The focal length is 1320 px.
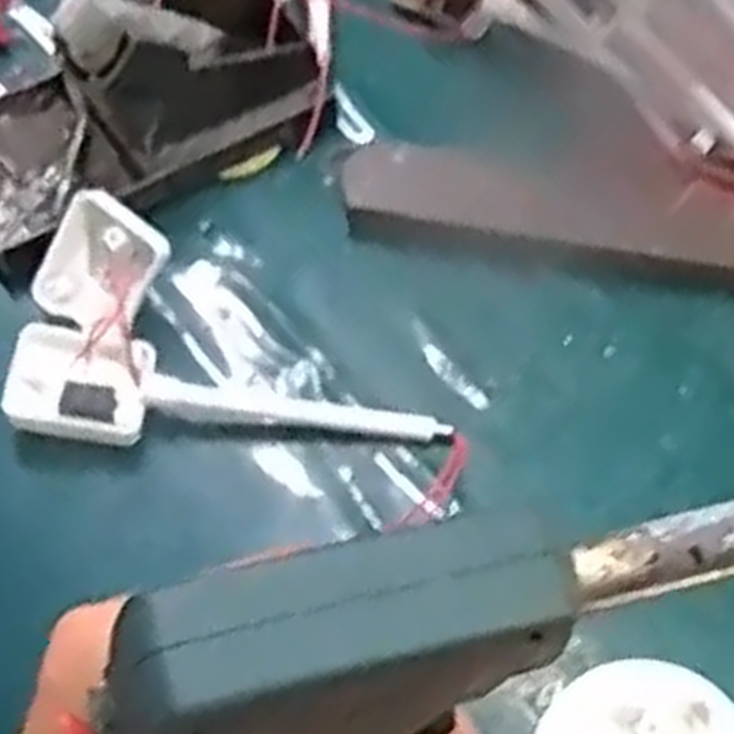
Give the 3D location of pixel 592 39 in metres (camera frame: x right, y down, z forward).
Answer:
(0.095, -0.134, 0.568)

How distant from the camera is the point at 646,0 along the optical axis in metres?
0.536

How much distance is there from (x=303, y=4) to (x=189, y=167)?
0.099 m

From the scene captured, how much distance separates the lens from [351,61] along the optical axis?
0.592 meters

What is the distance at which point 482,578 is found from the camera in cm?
23.5

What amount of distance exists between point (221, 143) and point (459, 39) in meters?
0.118

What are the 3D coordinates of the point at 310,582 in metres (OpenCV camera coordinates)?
(-0.010, 0.038, 0.231)

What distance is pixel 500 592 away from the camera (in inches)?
9.23

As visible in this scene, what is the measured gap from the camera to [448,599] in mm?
232

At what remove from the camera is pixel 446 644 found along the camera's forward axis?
0.229 metres

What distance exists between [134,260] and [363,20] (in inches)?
6.50

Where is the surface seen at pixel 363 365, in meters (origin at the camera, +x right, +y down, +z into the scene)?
(-0.001, 0.000, 0.509)

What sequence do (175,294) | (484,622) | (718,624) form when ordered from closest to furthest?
(484,622) → (718,624) → (175,294)

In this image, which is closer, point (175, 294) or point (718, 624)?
point (718, 624)

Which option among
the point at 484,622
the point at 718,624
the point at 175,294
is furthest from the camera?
the point at 175,294

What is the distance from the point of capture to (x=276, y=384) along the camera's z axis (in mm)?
501

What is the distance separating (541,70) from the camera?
0.589m

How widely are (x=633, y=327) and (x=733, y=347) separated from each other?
1.56 inches

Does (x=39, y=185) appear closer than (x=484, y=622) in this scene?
No

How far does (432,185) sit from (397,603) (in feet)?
1.092

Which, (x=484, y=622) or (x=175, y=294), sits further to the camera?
(x=175, y=294)

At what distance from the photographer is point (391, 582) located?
0.232m

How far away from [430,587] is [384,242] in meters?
0.317
